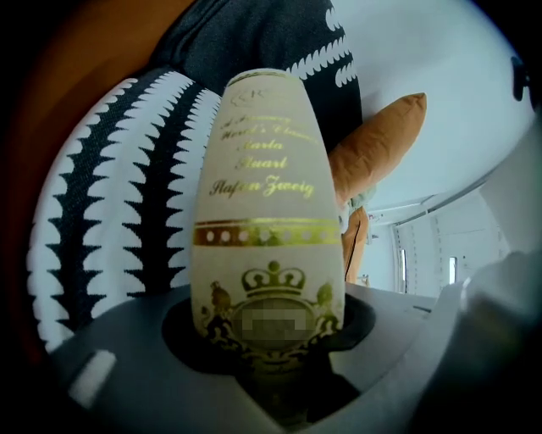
Query: At what distance from the camera does the point at (295, 183) appear?
(1) 13.1 cm
(2) 6.4 cm
Result: (2)
Query: At what distance from the camera does the point at (257, 107) appear?
(1) 12.2 cm
(2) 7.5 cm
Result: (2)
Query: In three-dimensional space, how far apart are the point at (295, 183) and the point at (215, 177)?
(1) 9.1 cm
(2) 4.4 cm
Result: (2)
Query: Guess how far the point at (272, 114) is from the lens.
(1) 7.3 cm
(2) 12.4 cm
Result: (1)
Query: In three-dimensional space, how far apart are the point at (301, 115) and the point at (255, 151)?
(1) 3.0 cm
(2) 4.8 cm
(3) 1.8 cm
Result: (2)
Query: How far back from the lens is the point at (215, 177)?
(1) 1.6 cm
(2) 3.2 cm
(3) 6.6 cm
(4) 0.8 cm
Result: (3)
Query: Report the depth value at the point at (367, 207).
(1) 146.3 cm
(2) 316.7 cm
Result: (1)
